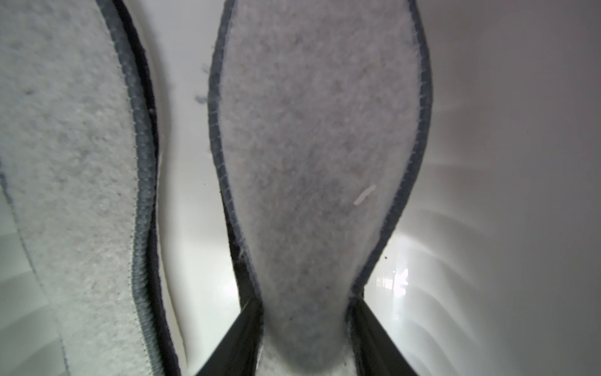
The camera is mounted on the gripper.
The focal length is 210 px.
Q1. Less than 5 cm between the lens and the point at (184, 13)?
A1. No.

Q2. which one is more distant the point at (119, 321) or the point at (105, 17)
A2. The point at (119, 321).

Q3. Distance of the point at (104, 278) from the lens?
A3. 10.6 cm.

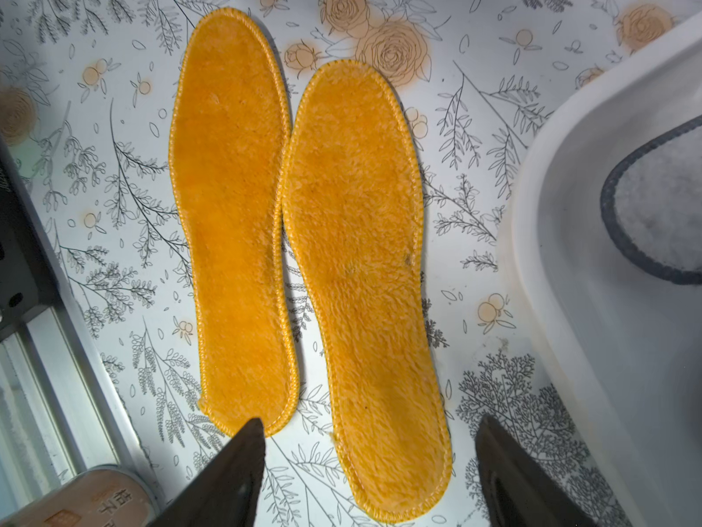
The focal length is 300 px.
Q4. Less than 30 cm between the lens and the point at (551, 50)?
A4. Yes.

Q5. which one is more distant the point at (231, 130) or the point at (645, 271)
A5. The point at (231, 130).

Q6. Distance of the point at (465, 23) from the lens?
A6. 17.3 cm.

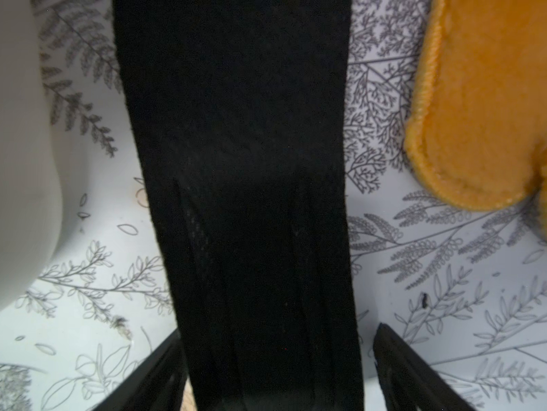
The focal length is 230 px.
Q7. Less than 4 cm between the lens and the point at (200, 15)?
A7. No.

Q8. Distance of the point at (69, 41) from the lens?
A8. 8.3 cm.

